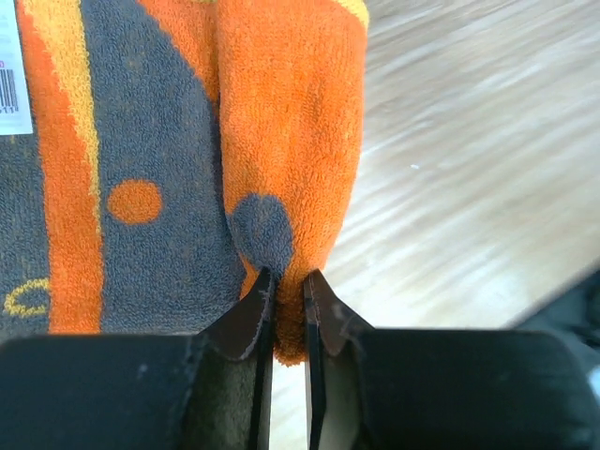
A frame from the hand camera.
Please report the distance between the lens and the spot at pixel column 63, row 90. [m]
~0.13 meters.
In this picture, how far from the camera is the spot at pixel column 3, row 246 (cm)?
~13 centimeters.
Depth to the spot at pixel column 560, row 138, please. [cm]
~23 centimeters.
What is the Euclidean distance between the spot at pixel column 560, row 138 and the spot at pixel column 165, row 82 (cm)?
~24 centimeters.
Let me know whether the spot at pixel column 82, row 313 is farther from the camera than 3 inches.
Yes.
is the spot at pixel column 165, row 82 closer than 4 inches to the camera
No.
